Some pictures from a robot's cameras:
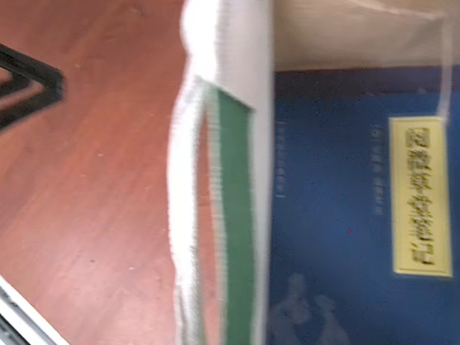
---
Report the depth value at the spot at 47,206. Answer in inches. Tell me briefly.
Its depth is about 14.3 inches.
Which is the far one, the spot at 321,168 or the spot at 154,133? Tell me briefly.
The spot at 154,133 is the more distant one.
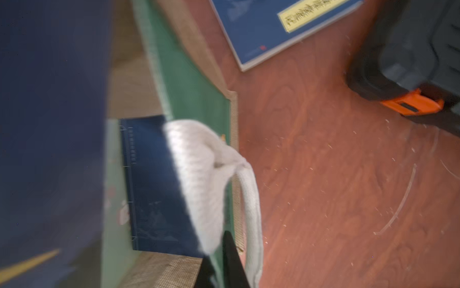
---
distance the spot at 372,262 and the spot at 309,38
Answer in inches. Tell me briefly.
I get 13.6 inches.
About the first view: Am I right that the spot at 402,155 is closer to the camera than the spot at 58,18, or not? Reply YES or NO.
YES
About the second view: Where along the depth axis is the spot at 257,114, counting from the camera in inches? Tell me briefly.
10.9 inches from the camera.
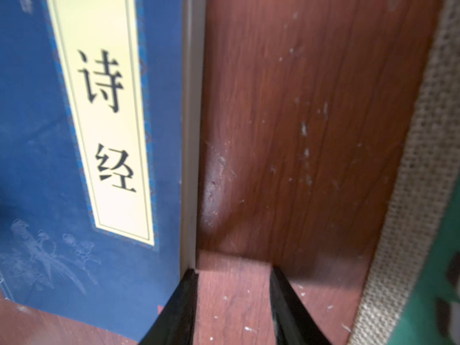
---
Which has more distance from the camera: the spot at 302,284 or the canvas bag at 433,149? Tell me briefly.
Farther: the spot at 302,284
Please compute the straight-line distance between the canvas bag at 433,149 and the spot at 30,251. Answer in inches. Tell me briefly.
Around 7.8 inches, point to point.
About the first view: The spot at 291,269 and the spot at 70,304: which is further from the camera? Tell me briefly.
The spot at 70,304 is further.
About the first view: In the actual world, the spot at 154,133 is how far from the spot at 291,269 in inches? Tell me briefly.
Roughly 7.0 inches.
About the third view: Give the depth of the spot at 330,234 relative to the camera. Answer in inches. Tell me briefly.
The camera is 3.1 inches from the spot at 330,234.
